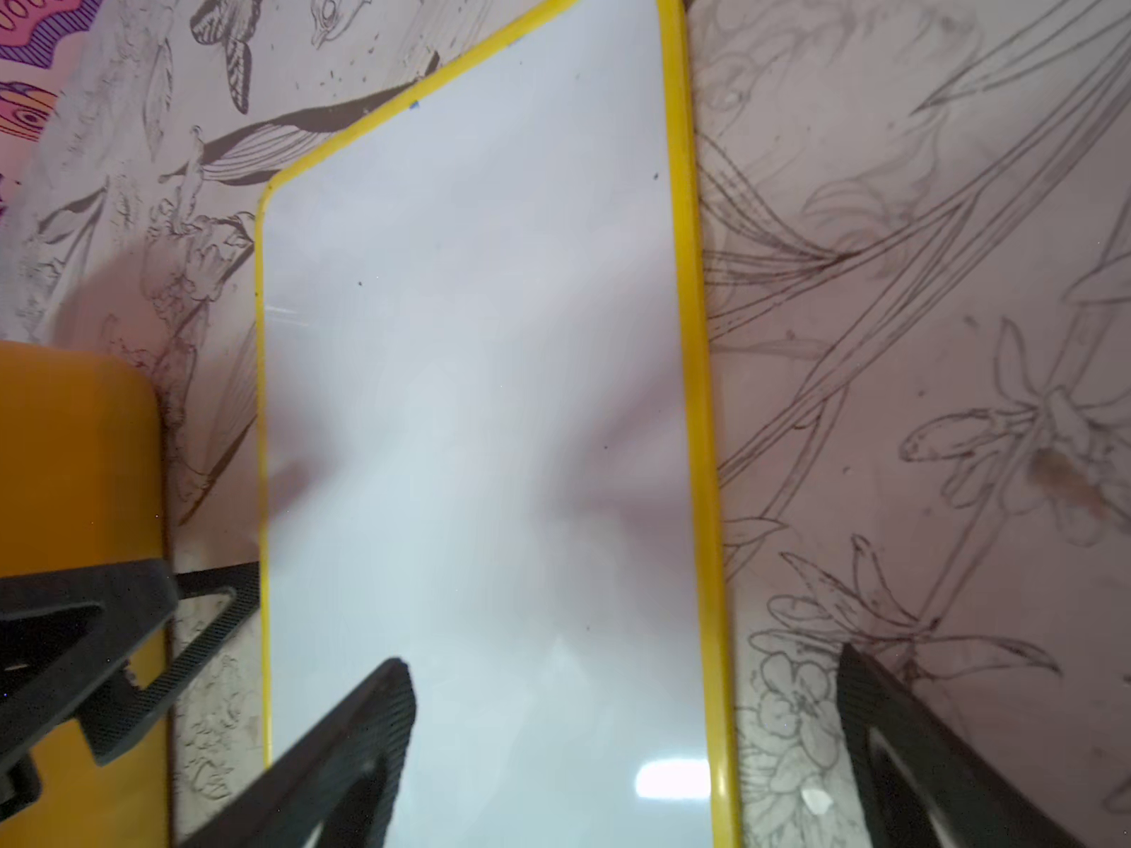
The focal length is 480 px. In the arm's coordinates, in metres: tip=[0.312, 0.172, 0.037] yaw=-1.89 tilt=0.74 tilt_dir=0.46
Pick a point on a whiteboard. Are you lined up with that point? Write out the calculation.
Whiteboard: pixel (483, 534)
Where the gripper would land if lowered vertically: (688, 638)
Offset right in the picture ≈ -0.070 m
Offset up in the picture ≈ 0.017 m
Picture right, in the arm's axes = (cos(yaw), sin(yaw)) = (cos(-1.89), sin(-1.89)) = (-0.314, -0.949)
Picture up, in the arm's axes = (-sin(yaw), cos(yaw)) = (0.949, -0.314)
Move = offset right × picture right + offset up × picture up = -0.070 × (-0.314, -0.949) + 0.017 × (0.949, -0.314) = (0.038, 0.061) m
Goal = tip + move = (0.312, 0.172) + (0.038, 0.061) = (0.350, 0.233) m
Length of the move = √(0.038² + 0.061²) = 0.072 m
Lined up (within 0.02 m)? 0.072 ≥ 0.02, so no
